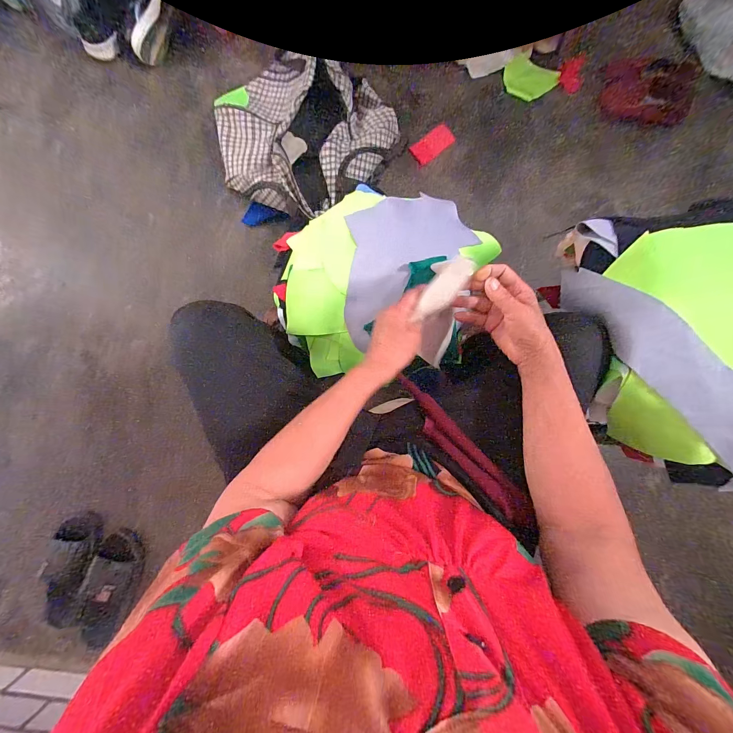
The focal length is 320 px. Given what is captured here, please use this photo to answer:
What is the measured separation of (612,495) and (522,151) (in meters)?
0.982

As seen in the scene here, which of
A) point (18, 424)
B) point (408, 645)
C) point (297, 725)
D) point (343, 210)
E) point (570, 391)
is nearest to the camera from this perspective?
point (297, 725)

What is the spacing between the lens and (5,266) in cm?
90.9

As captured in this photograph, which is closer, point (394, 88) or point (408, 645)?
point (408, 645)

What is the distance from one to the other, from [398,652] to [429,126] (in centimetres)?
115.5

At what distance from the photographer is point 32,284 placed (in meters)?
0.919

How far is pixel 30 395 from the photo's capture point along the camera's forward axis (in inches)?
35.20

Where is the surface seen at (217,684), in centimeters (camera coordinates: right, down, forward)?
(-7.5, 16.1, 16.1)

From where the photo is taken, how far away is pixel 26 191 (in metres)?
0.936

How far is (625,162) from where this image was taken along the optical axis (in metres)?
0.855

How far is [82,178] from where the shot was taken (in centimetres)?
94.0

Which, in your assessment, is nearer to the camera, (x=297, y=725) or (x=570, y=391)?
(x=297, y=725)

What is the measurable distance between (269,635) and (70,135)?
1.408m

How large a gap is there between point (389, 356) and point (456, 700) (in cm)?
29.9

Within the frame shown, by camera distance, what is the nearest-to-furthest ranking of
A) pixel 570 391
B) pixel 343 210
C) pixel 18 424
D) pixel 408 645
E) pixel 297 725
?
pixel 297 725, pixel 408 645, pixel 570 391, pixel 343 210, pixel 18 424

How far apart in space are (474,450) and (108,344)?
3.328 ft

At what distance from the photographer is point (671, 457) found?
425 mm

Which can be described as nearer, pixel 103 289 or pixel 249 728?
pixel 249 728

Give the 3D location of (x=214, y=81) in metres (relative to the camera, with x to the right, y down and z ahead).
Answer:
(-0.449, -0.842, 0.941)

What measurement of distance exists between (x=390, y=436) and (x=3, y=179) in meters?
1.367

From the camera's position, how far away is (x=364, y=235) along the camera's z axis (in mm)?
560

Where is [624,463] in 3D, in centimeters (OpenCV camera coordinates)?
(39.0, 14.7, 48.1)

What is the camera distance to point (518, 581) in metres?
0.245
